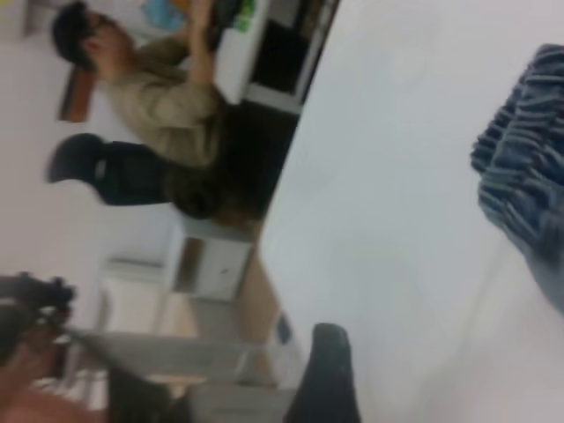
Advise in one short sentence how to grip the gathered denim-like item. Pinch a fold of the fabric gently but firmly, then lift it slowly so it doesn't slip.
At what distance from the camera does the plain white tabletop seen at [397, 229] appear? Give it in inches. 17.6 in.
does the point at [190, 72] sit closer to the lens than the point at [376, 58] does No.
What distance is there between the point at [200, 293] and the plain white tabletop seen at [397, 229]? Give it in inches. 95.0 in.
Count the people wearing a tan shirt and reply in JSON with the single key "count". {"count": 1}
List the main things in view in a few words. blue gathered fabric, white table, person in cap, black chair
